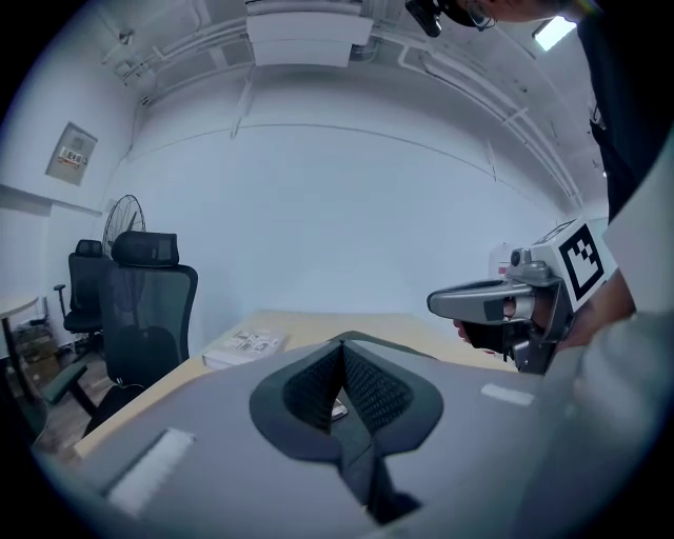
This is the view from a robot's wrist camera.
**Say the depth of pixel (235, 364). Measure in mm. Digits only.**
317

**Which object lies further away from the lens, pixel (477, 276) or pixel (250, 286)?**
pixel (477, 276)

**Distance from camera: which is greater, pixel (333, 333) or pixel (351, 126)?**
pixel (351, 126)

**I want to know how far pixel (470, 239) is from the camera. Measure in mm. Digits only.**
1112

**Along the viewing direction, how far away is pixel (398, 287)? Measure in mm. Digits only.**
1032

